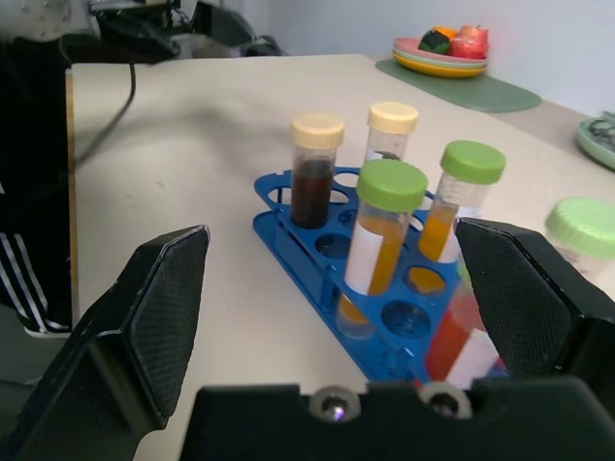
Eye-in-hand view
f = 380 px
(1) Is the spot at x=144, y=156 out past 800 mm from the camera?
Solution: no
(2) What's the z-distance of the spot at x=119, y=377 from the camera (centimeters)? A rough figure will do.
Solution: Roughly 6 cm.
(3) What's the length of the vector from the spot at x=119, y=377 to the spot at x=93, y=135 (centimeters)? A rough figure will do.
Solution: Approximately 46 cm.
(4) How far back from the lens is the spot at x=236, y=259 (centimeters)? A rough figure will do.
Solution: Approximately 30 cm.
